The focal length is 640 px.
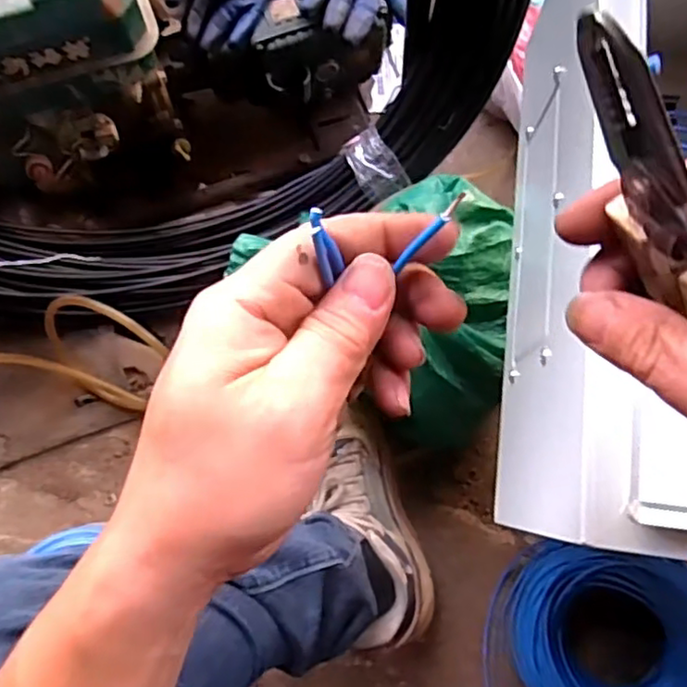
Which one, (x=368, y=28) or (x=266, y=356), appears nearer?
(x=266, y=356)

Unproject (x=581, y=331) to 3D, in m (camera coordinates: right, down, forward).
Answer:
(0.076, -0.004, 0.206)

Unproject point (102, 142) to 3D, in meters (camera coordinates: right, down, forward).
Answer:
(-0.267, -0.223, 0.692)

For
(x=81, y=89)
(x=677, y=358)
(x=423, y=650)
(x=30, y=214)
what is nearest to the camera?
(x=677, y=358)

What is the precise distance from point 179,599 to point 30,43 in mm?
532

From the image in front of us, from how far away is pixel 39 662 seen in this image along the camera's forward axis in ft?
0.644

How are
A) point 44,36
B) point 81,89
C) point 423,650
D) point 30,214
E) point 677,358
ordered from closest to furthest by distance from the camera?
point 677,358, point 44,36, point 81,89, point 423,650, point 30,214

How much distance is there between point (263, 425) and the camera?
18.1cm

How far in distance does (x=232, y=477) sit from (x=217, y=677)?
0.271 metres

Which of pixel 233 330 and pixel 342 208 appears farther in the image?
pixel 342 208

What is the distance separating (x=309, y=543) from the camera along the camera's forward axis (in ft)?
1.645

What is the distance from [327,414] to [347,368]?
0.017m

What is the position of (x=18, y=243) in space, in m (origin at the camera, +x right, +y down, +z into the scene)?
(-0.342, -0.105, 0.659)

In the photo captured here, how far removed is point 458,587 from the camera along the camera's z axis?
2.394ft

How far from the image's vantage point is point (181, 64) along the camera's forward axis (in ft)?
2.373

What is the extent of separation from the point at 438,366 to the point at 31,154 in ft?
1.562

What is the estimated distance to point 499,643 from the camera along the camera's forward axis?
686 mm

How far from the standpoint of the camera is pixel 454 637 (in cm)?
71.0

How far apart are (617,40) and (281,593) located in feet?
1.379

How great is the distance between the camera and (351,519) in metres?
0.582

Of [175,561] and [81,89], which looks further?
[81,89]

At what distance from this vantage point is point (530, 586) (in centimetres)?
65.6

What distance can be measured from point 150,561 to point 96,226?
2.373ft
